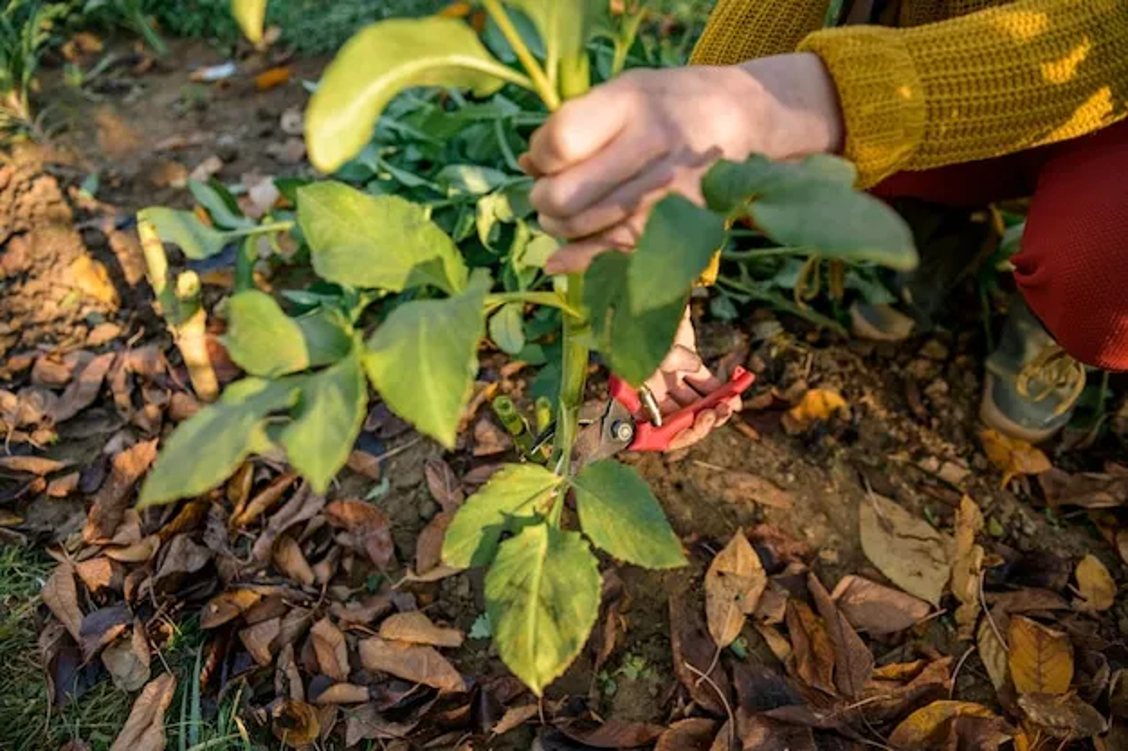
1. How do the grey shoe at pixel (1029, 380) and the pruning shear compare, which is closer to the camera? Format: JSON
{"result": "pruning shear"}
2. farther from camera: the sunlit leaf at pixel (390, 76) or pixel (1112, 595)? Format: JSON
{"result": "pixel (1112, 595)"}
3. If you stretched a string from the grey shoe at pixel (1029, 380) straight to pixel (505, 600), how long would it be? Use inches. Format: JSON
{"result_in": 25.2}
